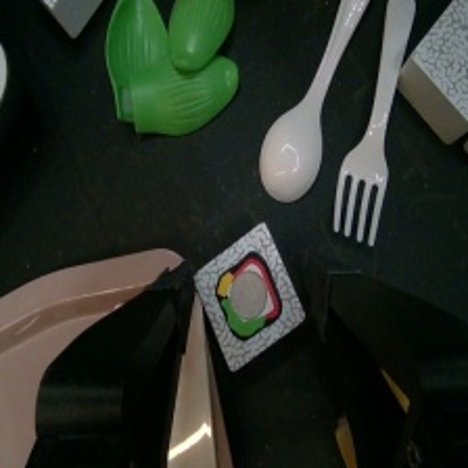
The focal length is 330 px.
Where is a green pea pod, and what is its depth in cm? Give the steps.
Pixel: (174, 59)
Endpoints: (172, 13), (232, 22)
Size in the image = sqrt((232 - 172)^2 + (22 - 13)^2) = 61 px
Actual size ≈ 3.1 cm
Distance from the camera = focal length * actual size / size in the image = 330 * 3.1 / 61 = 16.8 cm
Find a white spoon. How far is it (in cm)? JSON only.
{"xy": [310, 111], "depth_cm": 16.1}
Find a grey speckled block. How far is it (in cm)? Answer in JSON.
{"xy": [462, 69], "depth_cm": 14.1}
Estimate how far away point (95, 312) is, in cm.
16.2
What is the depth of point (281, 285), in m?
0.149
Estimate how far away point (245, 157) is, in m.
0.167
